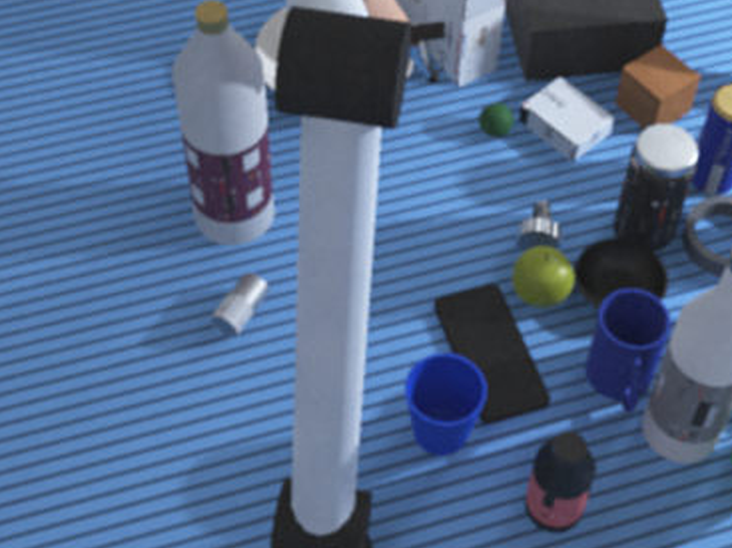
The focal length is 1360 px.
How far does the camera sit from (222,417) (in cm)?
136.2

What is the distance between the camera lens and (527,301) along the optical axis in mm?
1415

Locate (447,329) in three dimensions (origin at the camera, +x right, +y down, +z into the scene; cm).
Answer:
(8.5, 5.8, 141.2)

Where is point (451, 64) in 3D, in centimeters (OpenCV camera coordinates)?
(10.2, -24.9, 160.1)

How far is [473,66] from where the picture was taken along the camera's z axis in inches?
62.91

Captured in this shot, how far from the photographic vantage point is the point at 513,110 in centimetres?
159.3

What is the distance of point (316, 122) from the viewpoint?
0.874 meters

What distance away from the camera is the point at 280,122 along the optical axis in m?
1.580

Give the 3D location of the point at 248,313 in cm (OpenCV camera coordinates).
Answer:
(-12.1, 4.1, 140.4)

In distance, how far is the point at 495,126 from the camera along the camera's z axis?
154.1 centimetres

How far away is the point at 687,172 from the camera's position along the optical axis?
1371 mm

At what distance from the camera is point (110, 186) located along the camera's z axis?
1524 millimetres
